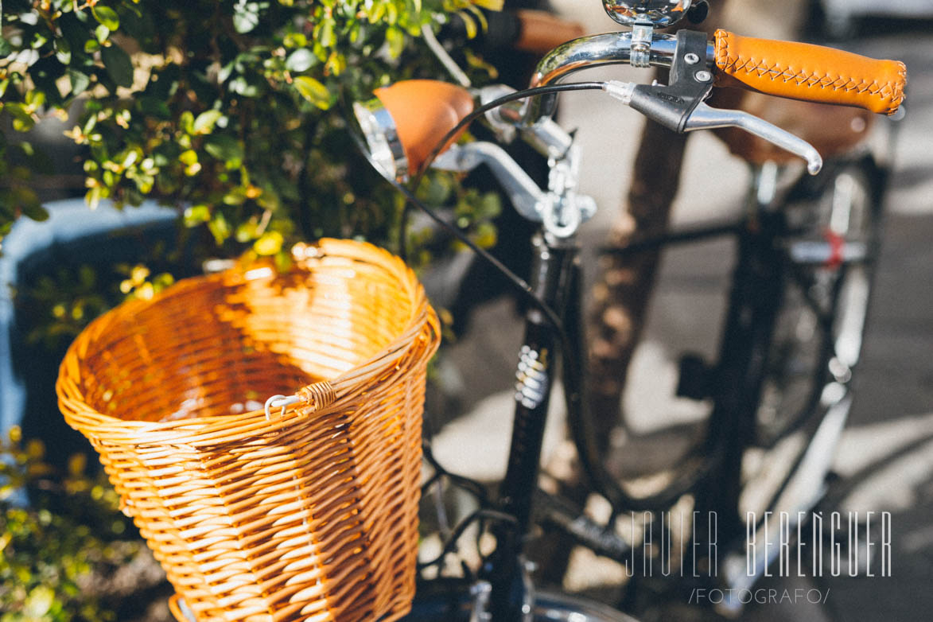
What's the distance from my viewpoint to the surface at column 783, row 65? 553 millimetres or so.
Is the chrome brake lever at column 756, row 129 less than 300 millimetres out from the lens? Nope.
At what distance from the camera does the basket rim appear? The camera is 549 millimetres from the basket rim.
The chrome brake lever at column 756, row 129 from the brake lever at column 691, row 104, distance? approx 44 millimetres
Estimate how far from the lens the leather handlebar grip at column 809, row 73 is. About 556 millimetres.
